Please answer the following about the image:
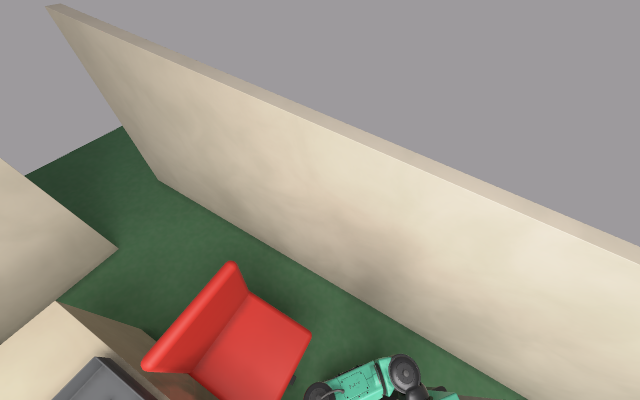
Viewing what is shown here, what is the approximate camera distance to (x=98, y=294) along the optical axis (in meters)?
1.718

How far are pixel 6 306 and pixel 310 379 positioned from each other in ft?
6.259

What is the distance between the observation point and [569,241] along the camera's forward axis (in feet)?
2.380

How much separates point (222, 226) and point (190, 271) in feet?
1.465

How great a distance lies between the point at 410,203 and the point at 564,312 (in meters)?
0.736

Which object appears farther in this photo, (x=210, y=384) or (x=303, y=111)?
(x=210, y=384)

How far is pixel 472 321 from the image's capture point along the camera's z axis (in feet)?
4.258

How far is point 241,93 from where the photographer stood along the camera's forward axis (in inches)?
38.85

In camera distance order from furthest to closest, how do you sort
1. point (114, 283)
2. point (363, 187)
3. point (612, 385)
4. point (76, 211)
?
point (76, 211) → point (114, 283) → point (612, 385) → point (363, 187)

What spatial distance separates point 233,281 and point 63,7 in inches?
68.72

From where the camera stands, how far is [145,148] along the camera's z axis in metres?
1.963

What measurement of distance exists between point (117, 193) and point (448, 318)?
290.4cm

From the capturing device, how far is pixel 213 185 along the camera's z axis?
1.787 metres

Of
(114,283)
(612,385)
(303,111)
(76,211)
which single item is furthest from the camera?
(76,211)

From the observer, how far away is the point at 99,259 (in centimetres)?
182.1

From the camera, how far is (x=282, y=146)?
108.7 cm

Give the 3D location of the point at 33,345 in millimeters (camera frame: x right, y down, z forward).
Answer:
(-1121, 569, 927)

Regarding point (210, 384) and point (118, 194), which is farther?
point (118, 194)

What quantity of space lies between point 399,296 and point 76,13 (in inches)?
95.80

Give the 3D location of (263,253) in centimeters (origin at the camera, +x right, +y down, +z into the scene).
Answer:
(-48.6, 46.0, 203.8)

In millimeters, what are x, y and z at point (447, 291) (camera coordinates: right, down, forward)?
(658, 472, 1222)

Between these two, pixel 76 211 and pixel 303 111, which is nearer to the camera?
pixel 303 111

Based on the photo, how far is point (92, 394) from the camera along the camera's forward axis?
858mm
